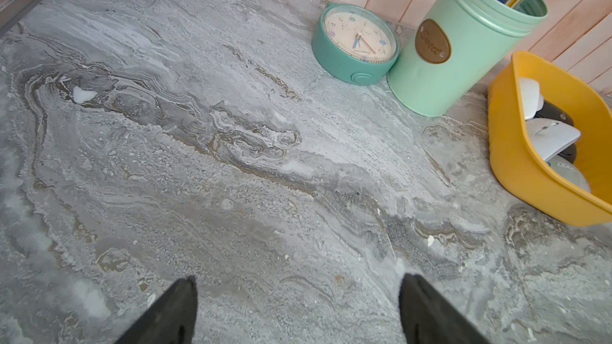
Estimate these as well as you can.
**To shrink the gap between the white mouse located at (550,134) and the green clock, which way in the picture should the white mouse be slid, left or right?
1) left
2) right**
1

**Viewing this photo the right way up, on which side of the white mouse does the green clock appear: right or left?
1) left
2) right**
1

